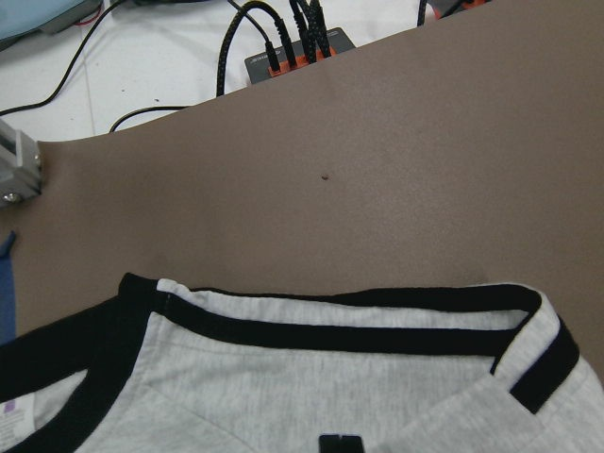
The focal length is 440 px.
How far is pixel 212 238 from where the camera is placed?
23.6 centimetres

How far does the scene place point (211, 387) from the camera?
201 millimetres

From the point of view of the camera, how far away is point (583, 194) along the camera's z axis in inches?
8.58

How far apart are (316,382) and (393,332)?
4.1 cm

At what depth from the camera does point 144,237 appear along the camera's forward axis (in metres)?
0.241

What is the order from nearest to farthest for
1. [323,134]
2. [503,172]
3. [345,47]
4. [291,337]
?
1. [291,337]
2. [503,172]
3. [323,134]
4. [345,47]

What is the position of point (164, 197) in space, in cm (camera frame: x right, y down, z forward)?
(-7.9, -1.6, 25.0)

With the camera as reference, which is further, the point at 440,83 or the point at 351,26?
the point at 351,26

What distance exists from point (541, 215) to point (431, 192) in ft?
0.176

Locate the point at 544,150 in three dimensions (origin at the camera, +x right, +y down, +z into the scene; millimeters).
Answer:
(127, -39, 230)

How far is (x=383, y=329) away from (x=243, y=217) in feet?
0.313

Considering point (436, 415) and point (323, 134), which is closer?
point (436, 415)

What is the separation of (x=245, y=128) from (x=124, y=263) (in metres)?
0.104

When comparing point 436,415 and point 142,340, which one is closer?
point 436,415

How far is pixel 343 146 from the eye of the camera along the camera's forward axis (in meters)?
0.248

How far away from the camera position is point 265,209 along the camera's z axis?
0.239 meters

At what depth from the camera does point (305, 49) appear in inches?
13.11

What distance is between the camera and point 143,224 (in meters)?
0.245

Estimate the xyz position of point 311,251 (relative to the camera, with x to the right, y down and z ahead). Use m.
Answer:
(0.004, 0.014, 0.225)

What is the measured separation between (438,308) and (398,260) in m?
0.030

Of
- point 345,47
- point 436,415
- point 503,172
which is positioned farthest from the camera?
point 345,47

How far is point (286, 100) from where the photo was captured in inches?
10.46

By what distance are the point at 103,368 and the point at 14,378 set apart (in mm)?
48
